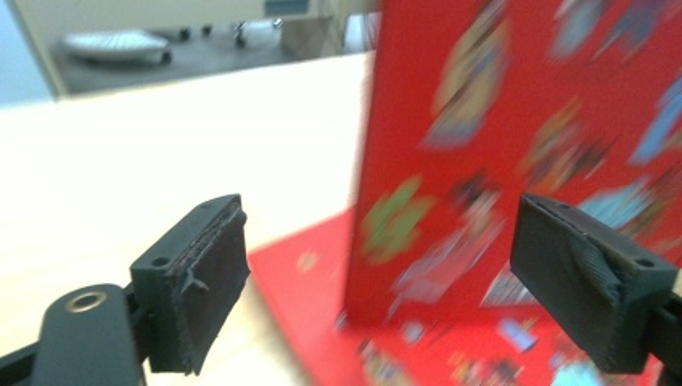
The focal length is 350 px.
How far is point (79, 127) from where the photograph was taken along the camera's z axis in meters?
0.333

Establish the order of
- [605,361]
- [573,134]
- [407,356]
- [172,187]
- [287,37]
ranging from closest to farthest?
1. [605,361]
2. [573,134]
3. [407,356]
4. [172,187]
5. [287,37]

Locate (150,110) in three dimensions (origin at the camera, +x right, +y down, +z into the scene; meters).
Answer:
(-0.204, -0.089, 0.371)

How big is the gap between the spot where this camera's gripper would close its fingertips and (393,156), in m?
0.036

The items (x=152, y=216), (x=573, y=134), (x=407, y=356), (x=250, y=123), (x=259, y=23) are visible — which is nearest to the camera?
(x=573, y=134)

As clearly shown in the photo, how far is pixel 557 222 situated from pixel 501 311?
135 mm

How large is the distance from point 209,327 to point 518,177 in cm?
13.4

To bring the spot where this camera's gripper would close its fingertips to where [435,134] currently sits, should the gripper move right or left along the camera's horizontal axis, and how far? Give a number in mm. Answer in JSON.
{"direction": "right", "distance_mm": 27}

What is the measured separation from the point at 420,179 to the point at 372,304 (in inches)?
3.01

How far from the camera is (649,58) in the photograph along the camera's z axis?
127mm

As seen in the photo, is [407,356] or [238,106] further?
[238,106]

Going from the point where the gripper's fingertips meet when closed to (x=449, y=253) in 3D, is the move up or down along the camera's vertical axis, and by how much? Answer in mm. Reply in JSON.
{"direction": "down", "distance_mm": 22}

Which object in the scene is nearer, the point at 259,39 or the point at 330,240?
the point at 330,240

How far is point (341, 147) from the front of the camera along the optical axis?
35.9cm

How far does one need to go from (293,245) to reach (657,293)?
0.188 m

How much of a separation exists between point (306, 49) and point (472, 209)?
196.5cm

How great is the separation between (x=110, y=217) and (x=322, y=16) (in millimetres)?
1694

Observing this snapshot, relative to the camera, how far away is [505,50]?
0.397ft

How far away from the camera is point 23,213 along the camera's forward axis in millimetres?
251

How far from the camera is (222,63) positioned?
1816 mm

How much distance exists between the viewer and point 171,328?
64 mm

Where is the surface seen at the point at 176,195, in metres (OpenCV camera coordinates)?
(-0.134, 0.002, 0.282)

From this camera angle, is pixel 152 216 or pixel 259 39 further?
pixel 259 39

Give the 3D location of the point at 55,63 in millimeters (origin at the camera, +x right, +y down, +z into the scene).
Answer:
(-1020, -463, 1235)

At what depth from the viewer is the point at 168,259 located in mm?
64

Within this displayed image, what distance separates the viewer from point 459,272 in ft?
0.579

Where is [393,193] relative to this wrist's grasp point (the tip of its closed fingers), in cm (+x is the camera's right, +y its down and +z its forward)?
(1.2, -0.7, 3.5)
